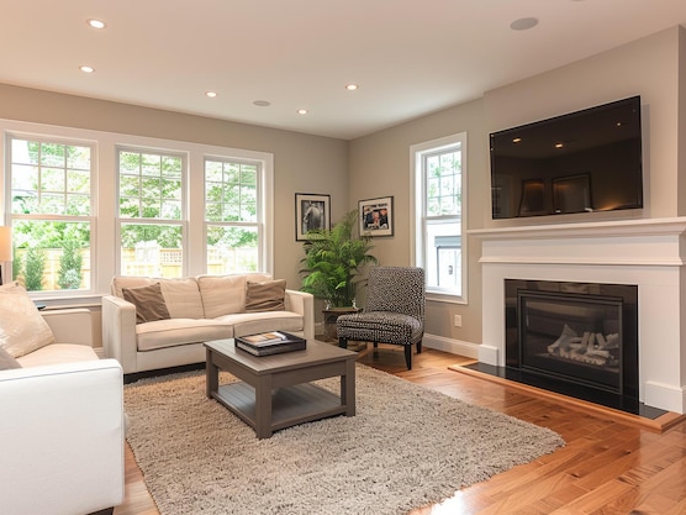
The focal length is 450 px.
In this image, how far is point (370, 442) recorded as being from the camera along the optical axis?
2.45 m

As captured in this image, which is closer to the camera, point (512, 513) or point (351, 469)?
point (512, 513)

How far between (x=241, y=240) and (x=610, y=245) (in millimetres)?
3775

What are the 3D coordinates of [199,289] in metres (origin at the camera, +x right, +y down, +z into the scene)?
(-1.45, 0.32, 4.58)

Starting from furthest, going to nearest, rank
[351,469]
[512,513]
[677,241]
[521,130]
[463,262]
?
[463,262], [521,130], [677,241], [351,469], [512,513]

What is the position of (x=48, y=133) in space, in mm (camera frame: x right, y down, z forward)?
(-2699, -1132, 4171)

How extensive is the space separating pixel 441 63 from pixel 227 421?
3.02 m

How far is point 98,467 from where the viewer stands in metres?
1.64

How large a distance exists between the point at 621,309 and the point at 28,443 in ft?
11.3

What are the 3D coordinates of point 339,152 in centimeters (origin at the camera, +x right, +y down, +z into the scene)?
(-4, -141, 607)

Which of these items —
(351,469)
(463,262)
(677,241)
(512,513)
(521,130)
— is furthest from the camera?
(463,262)

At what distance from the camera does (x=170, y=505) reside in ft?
6.11

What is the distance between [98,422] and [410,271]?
3364 millimetres

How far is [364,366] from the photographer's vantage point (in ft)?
13.6

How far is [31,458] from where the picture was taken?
1519 millimetres

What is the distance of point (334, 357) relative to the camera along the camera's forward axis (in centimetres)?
276

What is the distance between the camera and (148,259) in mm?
4769

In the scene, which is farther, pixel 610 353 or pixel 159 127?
pixel 159 127

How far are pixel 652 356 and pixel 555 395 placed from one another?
67cm

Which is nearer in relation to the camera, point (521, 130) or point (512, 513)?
point (512, 513)

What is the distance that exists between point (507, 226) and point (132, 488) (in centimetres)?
341

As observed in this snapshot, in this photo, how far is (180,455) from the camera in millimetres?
2325

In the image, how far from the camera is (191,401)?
3.13 metres
